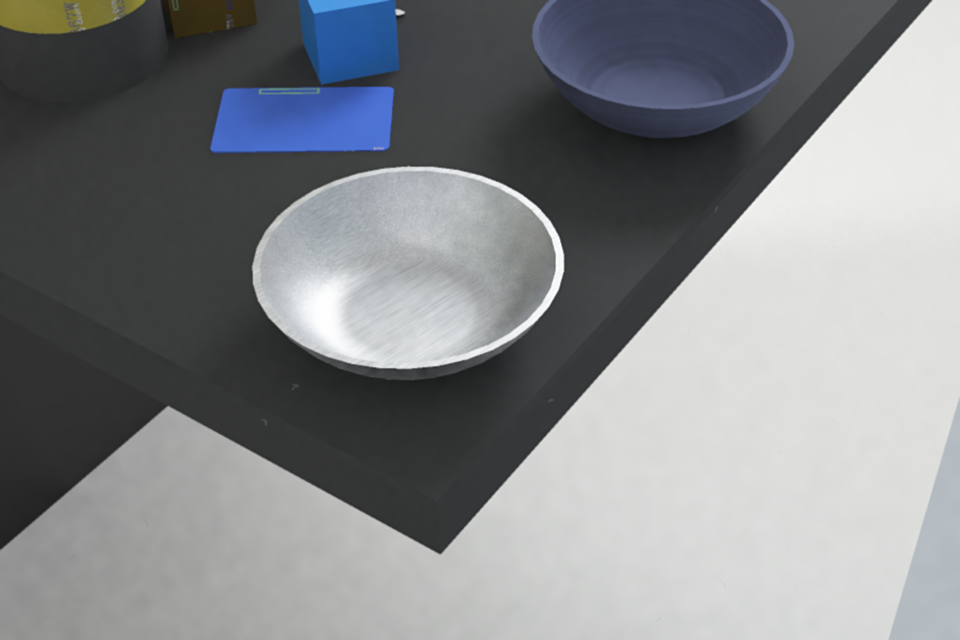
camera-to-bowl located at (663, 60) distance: 75.8cm
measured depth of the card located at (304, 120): 72.9cm
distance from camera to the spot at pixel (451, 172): 64.3cm
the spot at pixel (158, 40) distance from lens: 76.1cm
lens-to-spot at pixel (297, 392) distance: 59.2cm
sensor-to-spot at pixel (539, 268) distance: 61.2cm
